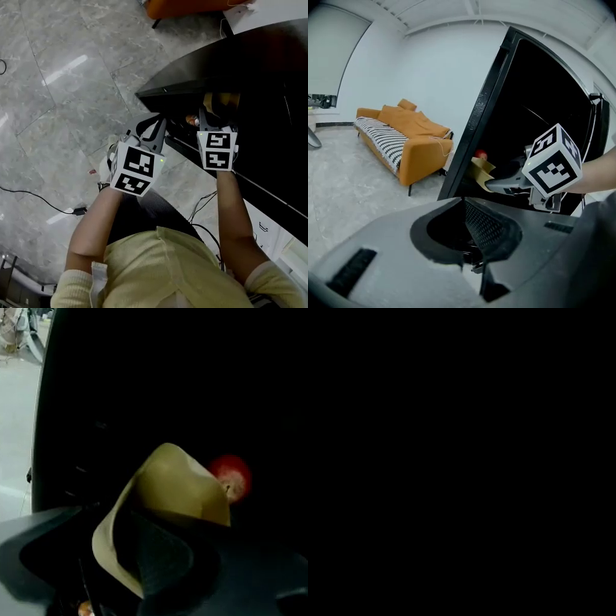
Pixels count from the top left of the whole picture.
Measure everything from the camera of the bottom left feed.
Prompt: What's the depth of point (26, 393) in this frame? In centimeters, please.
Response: Approximately 86.8 cm

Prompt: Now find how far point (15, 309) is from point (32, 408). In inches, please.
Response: Approximately 47.3 in

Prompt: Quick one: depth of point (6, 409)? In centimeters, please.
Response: Approximately 68.3 cm

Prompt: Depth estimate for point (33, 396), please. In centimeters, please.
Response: Approximately 89.1 cm

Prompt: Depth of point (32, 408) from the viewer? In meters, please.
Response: Approximately 0.829 m

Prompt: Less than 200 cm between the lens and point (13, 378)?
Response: Yes

